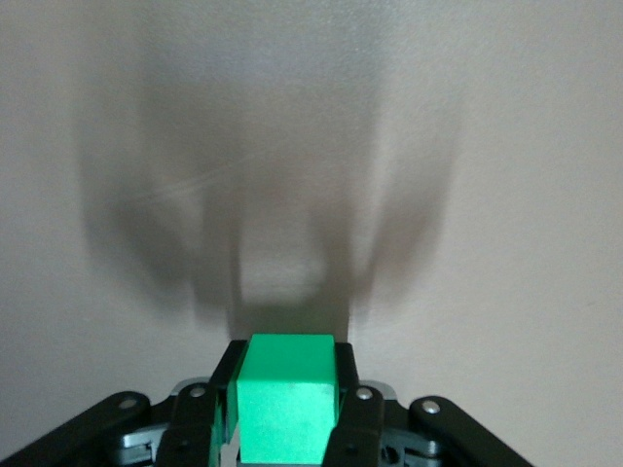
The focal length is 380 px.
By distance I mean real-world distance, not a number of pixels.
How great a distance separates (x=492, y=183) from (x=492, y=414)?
11.2 centimetres

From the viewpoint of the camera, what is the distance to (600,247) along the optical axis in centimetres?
15.3

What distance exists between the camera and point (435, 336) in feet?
0.544

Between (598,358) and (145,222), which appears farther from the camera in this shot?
(598,358)

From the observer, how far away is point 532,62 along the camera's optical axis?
13.1 cm

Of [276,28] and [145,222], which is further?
[145,222]

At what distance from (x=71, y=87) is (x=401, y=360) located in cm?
17.0

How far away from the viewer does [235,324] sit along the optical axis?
163mm

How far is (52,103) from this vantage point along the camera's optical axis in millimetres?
134

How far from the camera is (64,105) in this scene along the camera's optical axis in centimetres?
13.4

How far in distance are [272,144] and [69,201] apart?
8.1 cm

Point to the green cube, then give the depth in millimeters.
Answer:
[289, 394], 124 millimeters

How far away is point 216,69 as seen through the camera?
131 millimetres

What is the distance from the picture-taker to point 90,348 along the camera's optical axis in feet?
0.543

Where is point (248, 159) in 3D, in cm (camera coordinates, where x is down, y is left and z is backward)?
(-2.9, 2.5, -14.1)

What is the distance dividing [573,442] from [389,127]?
0.579 ft

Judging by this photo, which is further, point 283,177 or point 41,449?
point 283,177

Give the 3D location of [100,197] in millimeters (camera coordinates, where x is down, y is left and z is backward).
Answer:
(-15, 82, -144)
